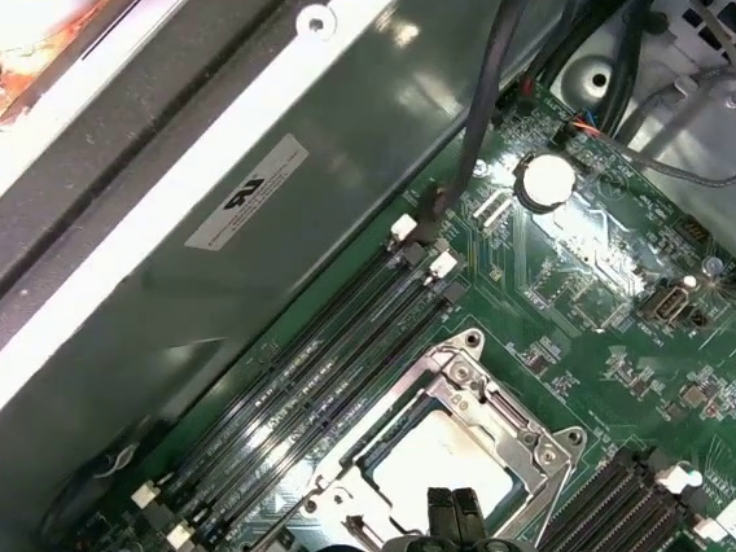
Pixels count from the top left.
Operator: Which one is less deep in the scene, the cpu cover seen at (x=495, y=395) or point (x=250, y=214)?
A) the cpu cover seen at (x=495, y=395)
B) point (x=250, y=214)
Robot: B) point (x=250, y=214)
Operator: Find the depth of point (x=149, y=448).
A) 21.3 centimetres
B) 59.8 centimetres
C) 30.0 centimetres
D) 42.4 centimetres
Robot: A) 21.3 centimetres
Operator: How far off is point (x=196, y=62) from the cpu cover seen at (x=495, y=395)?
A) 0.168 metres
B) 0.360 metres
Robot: A) 0.168 metres
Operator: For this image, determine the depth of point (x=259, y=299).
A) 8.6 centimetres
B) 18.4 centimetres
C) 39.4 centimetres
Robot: B) 18.4 centimetres
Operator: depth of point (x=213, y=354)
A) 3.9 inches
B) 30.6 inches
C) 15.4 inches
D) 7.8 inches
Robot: D) 7.8 inches
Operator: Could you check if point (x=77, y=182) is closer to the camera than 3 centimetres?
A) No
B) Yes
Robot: A) No
